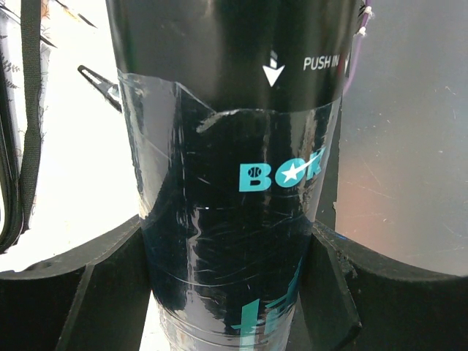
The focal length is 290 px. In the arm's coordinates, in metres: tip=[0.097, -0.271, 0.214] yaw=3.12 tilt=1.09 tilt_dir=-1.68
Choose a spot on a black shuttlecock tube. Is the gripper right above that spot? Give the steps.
Black shuttlecock tube: pixel (231, 84)
Spot straight below the gripper: (225, 212)
Gap right in the picture ≈ -0.014 m (measured in the arm's xy plane; from this camera angle, the point appears right of the landing spot)
Gap up in the picture ≈ 0.018 m
Picture right, in the arm's axes = (cos(yaw), sin(yaw)) = (cos(3.12), sin(3.12)) = (-1.000, 0.022)
Picture up, in the arm's axes = (-sin(yaw), cos(yaw)) = (-0.022, -1.000)
Move = gap right × picture right + gap up × picture up = -0.014 × (-1.000, 0.022) + 0.018 × (-0.022, -1.000) = (0.014, -0.018) m
New position = tip + move = (0.097, -0.271) + (0.014, -0.018) = (0.111, -0.289) m
Distance to move = √(0.014² + (-0.018)²) = 0.023 m
Lined up (within 0.02 m)? 0.023 ≥ 0.02, so no
